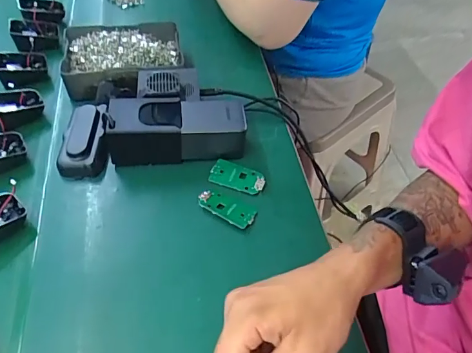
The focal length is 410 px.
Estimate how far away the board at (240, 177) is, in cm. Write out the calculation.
Endpoints: (210, 169), (265, 185)
Physical size ≈ 6.6 cm
Apparent size = √((265 − 210)² + (185 − 169)²) = 57 px
Depth = focal length × physical size / apparent size = 410 × 6.6 / 57 = 47.5 cm
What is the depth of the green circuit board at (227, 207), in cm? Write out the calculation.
Endpoints: (199, 194), (253, 221)
Physical size ≈ 6.6 cm
Apparent size = √((253 − 199)² + (221 − 194)²) = 60 px
Depth = focal length × physical size / apparent size = 410 × 6.6 / 60 = 45.1 cm
